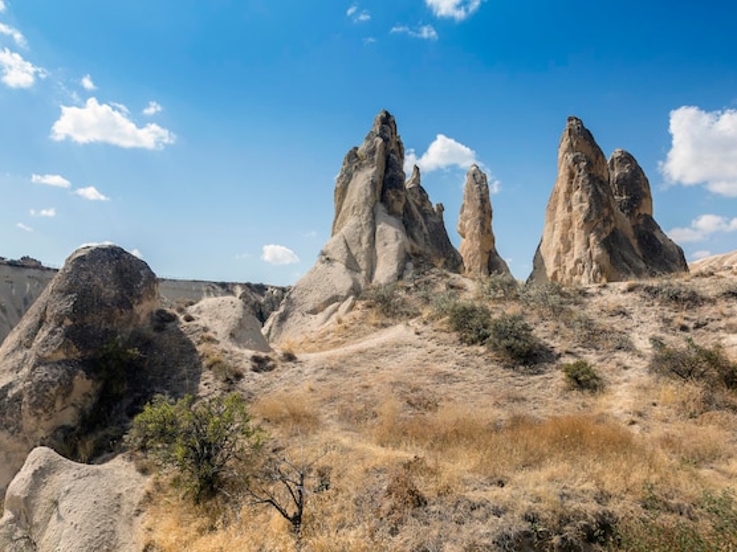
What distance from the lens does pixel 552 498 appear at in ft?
18.9

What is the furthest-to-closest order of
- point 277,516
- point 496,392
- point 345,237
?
1. point 345,237
2. point 496,392
3. point 277,516

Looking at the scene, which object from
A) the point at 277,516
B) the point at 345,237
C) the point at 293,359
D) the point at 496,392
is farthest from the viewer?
the point at 345,237

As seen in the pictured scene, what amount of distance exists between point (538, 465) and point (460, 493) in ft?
5.20

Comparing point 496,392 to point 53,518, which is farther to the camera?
point 496,392

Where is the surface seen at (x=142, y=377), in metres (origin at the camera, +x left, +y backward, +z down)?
(5.24, -11.21, 2.37)

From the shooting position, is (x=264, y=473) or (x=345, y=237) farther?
(x=345, y=237)

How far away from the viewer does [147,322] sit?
1262cm

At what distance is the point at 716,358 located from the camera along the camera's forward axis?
31.9ft

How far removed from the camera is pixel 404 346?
13.0 meters

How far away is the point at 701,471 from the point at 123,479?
27.7 feet

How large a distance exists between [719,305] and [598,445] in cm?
758

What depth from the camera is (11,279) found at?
45.1m

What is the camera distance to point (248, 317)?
14284 millimetres

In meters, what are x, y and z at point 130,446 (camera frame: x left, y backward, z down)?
(4.21, -8.55, 3.02)

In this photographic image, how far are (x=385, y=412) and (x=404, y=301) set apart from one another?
8288 millimetres

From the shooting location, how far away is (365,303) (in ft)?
57.7

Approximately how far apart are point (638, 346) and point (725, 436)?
12.4ft

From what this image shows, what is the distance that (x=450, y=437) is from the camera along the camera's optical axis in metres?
7.98

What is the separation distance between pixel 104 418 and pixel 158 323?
3.28 m

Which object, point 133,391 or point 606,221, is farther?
point 606,221

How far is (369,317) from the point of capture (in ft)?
54.7

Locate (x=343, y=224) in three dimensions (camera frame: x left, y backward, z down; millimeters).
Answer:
(1124, -22119, -2352)
